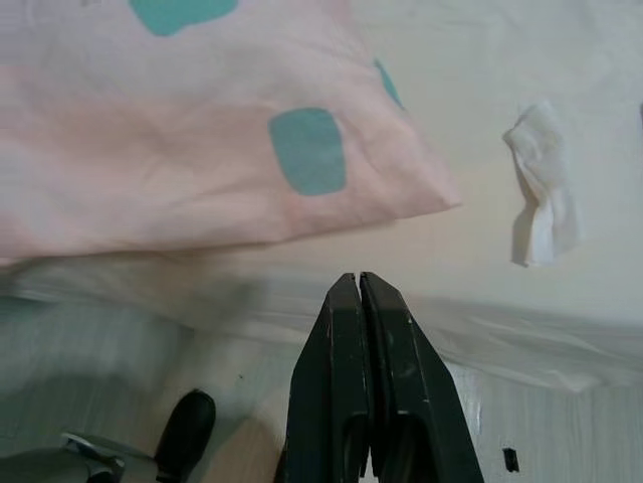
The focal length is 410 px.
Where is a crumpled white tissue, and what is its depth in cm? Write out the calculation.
Pixel: (544, 186)
Edges: (530, 106), (555, 259)
Size in the image = √((555 - 530)² + (259 - 106)²) = 155 px
Actual size ≈ 11.7 cm
Depth = focal length · actual size / size in the image = 410 · 11.7 / 155 = 30.9 cm
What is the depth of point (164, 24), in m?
0.188
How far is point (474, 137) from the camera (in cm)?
30.0
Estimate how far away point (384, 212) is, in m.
0.237
